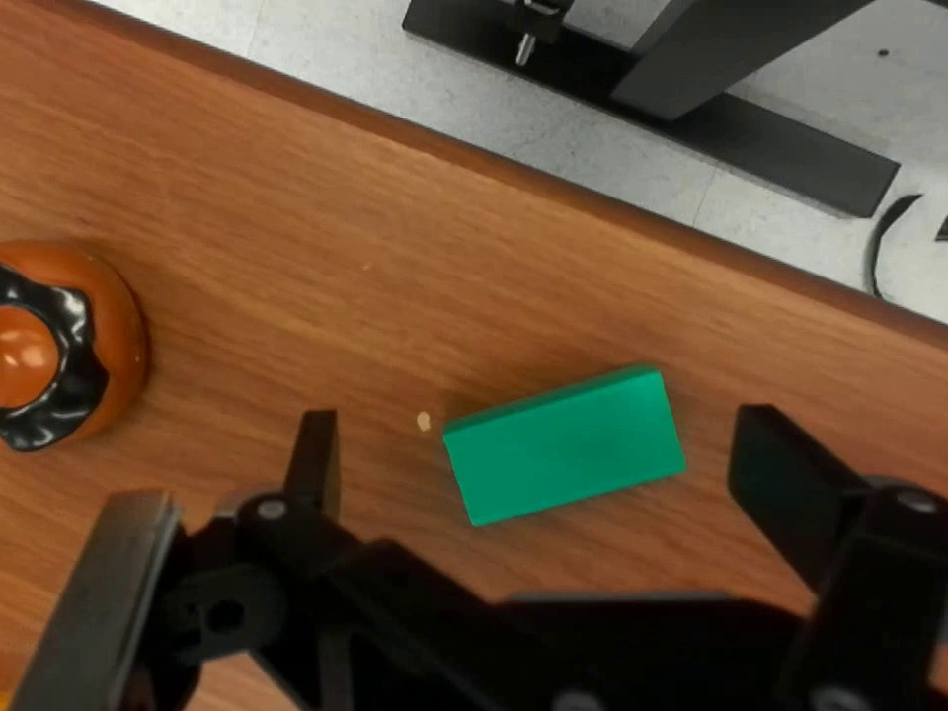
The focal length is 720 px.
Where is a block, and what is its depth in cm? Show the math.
Position in the image: (565, 449)
Opposite edges: (455, 476), (672, 414)
Size in the image = sqrt((672 - 455)^2 + (476 - 414)^2) = 226 px
Physical size: about 6.0 cm
Depth = focal length * physical size / size in the image = 720 * 6.0 / 226 = 19.1 cm
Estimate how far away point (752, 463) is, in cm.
15.3
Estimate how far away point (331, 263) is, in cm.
21.2
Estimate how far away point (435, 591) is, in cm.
9.0
